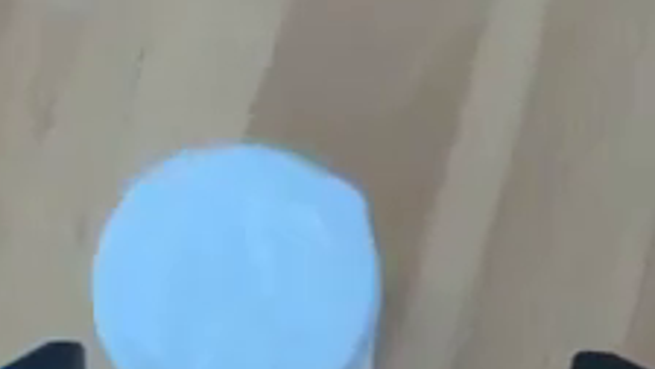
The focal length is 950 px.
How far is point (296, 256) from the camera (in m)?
0.128
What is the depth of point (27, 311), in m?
0.219
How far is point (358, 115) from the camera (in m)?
0.222
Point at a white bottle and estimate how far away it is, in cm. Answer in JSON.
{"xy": [238, 288], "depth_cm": 12.8}
